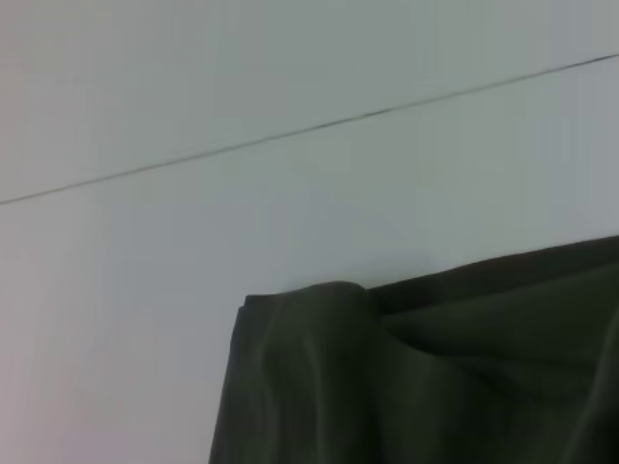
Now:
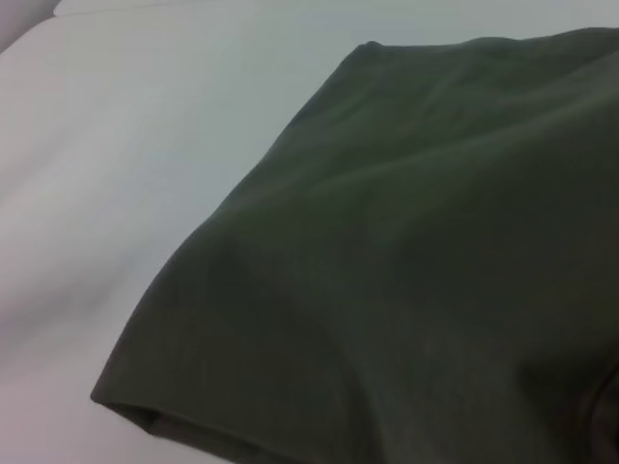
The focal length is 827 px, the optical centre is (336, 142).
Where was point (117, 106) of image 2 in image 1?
out of view
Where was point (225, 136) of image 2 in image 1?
[137, 440]
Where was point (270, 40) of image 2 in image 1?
[133, 266]
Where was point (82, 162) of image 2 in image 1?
out of view
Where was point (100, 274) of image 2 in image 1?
out of view
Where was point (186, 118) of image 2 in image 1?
[77, 410]
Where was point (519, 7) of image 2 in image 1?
[418, 197]
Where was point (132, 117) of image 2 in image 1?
[7, 411]
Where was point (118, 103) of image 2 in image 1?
out of view
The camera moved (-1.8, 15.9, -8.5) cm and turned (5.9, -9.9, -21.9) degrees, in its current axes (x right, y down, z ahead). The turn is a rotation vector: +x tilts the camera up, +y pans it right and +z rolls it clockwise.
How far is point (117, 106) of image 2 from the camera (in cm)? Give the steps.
Match in image 1: out of view, so can't triangulate
Depth: about 62.0 cm
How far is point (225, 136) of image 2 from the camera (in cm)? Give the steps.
Match in image 1: (137, 440)
Lens distortion: small
Corrected for the turn = (137, 440) rotated by (-5.9, 9.9, 21.9) degrees = (164, 454)
Parallax in y = 454 - 136 = 318 px
Pixels from centre = 454 - 142 = 312 px
Depth = (focal length * move down - pixels from centre * move ahead) / parallax = (827 * 15.9 - 312 * (-8.5)) / 318 = (13149.3 - (-2652)) / 318 = 15801.3 / 318 = 49.7 cm
